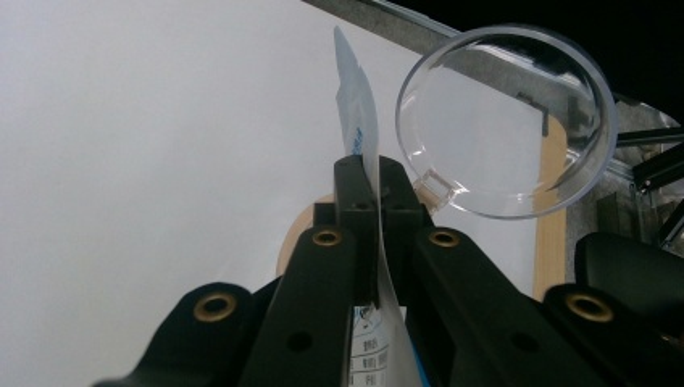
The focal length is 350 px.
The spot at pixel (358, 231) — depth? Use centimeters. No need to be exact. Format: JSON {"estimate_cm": 9}
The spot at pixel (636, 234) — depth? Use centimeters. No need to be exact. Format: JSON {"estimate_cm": 123}
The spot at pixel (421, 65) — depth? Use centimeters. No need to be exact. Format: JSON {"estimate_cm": 14}
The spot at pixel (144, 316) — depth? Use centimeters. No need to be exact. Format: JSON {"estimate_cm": 21}
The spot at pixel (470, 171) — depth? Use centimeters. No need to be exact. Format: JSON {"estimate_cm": 32}
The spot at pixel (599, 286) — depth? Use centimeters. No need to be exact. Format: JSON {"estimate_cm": 34}
